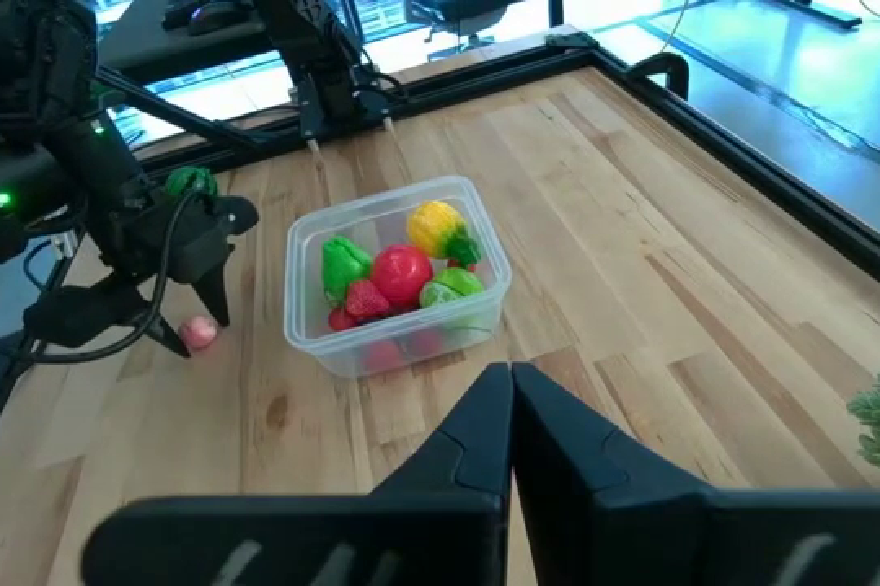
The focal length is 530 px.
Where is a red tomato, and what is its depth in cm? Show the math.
Position in the image: (401, 272)
Endpoints: (386, 297), (414, 248)
Size in pixels = sqrt((414 - 386)**2 + (297 - 248)**2) = 56 px
Physical size ~ 4.8 cm
Depth = focal length * physical size / size in pixels = 530 * 4.8 / 56 = 45.4 cm
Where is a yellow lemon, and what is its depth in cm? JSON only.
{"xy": [434, 222], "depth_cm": 45.4}
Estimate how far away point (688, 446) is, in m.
0.334
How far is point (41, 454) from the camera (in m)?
0.410
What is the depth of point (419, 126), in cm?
70.8
